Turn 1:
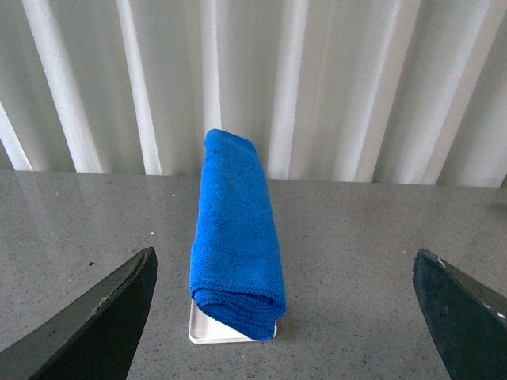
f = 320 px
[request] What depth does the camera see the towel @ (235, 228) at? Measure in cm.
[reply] 34.9 cm.
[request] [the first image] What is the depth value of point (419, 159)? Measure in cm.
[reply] 70.9 cm.
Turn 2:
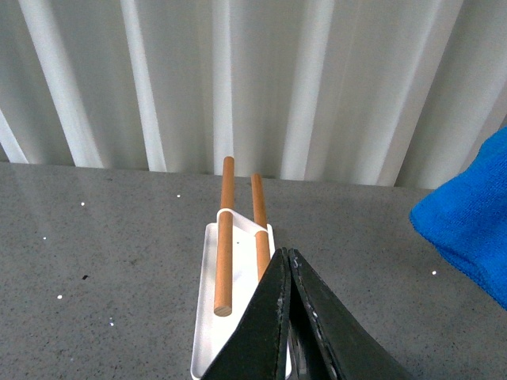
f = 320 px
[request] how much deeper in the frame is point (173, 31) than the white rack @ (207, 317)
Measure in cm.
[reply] 13.4 cm.
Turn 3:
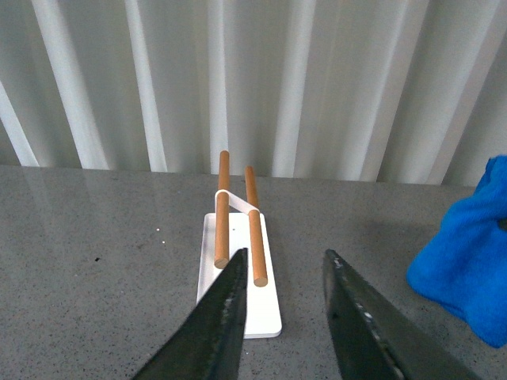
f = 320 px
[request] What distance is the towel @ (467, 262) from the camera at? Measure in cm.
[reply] 30.9 cm.
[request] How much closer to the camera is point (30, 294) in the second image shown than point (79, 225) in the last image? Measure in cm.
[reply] 15.1 cm.
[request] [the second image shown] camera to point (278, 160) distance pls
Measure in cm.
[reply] 67.0 cm.
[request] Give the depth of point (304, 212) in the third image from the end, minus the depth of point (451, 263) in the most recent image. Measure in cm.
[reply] 31.0 cm.
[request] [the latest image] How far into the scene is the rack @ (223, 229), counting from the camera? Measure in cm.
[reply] 33.8 cm.
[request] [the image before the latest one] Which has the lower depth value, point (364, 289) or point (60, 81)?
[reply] Point (364, 289).
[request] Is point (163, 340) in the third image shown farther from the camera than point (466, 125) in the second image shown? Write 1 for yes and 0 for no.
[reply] 0
